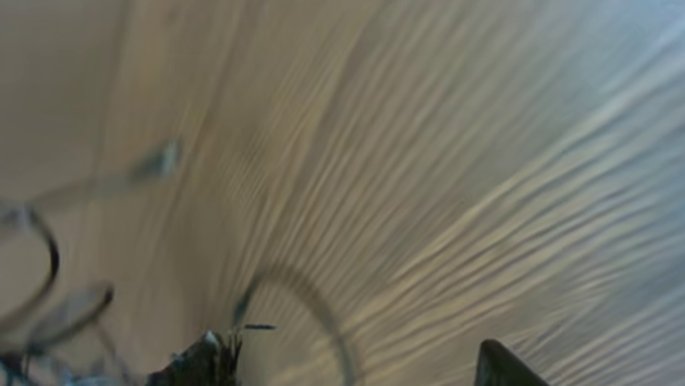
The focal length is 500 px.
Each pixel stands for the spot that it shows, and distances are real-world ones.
What's the distance between the spot at pixel (177,106) and the spot at pixel (533,257)? Roughly is fine.
358 millimeters.
What's the distance between the spot at pixel (160,69) and the spot at pixel (625,229)? Roughly is fine.
421 millimeters.
What's the distance between the spot at pixel (522,249) and the spot at pixel (613,103)? Roughly is fine.
86 millimeters.
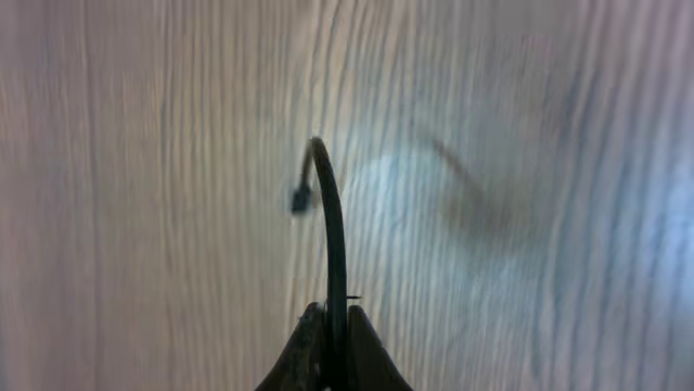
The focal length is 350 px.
What's the distance between the spot at pixel (480,356) and the spot at pixel (560,217)? Roughly is fine.
99 millimeters.
What's the distance between the spot at pixel (124,171) and the spot at pixel (566,48)? Roughly is fine.
337 millimeters.
What's the distance between the spot at pixel (214,326) and the spot at pixel (247,247)? Roughly is fine.
80 millimeters.
